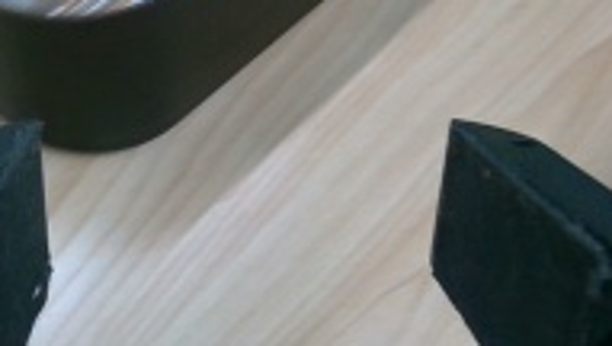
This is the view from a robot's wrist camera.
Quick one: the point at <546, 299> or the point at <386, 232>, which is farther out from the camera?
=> point at <386, 232>
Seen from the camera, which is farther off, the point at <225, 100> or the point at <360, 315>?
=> point at <225, 100>
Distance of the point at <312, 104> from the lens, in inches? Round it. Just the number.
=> 10
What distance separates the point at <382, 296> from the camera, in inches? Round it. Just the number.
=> 9
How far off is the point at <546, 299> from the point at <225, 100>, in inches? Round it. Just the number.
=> 7
